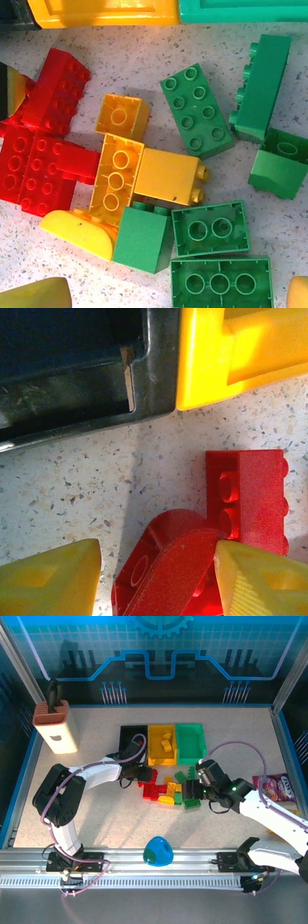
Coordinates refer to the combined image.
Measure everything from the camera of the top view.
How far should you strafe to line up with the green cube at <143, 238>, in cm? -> Left by 2 cm.
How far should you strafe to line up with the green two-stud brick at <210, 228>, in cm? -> Right by 2 cm.
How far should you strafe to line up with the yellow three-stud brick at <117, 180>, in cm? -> Left by 4 cm.
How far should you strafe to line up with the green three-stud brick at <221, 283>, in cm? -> Right by 3 cm.
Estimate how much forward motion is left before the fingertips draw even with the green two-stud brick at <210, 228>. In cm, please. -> 10 cm.
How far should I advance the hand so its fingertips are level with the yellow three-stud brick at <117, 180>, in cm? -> 12 cm.
